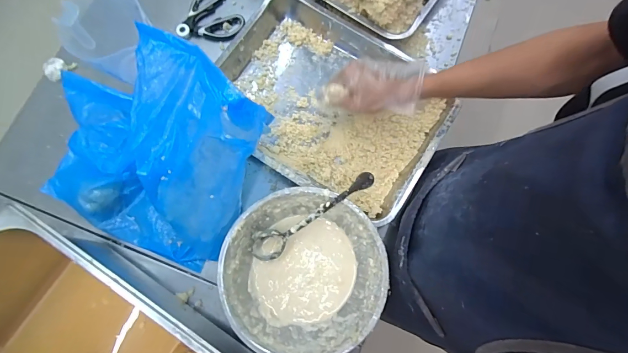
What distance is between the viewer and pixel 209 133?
0.473 m

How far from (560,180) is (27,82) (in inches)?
96.88

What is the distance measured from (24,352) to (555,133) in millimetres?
693

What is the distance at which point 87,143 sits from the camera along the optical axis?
1.508 feet

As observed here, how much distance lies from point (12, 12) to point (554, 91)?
8.327 feet

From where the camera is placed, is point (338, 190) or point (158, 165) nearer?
point (158, 165)

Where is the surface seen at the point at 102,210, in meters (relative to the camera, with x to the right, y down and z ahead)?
(-0.332, 0.054, 0.492)

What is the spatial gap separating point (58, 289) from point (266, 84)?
475mm

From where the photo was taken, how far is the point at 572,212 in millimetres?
189

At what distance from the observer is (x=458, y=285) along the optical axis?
29.1cm

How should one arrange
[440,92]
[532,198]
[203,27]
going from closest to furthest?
[532,198], [440,92], [203,27]

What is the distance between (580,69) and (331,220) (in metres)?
0.371

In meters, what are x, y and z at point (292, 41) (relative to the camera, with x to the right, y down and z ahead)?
(-0.039, -0.251, 0.581)

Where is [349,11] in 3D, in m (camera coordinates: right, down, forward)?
(0.063, -0.292, 0.556)

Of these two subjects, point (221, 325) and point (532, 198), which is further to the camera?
point (221, 325)

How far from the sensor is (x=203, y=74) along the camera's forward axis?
1.310 feet

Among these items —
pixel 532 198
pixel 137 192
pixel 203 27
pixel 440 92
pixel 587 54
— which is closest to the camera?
pixel 532 198

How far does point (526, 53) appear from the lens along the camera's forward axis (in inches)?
14.97

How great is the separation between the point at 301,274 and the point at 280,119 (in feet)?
0.871

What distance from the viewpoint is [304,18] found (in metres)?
0.576

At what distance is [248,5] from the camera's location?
0.609m

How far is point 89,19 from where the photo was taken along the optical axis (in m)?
0.505
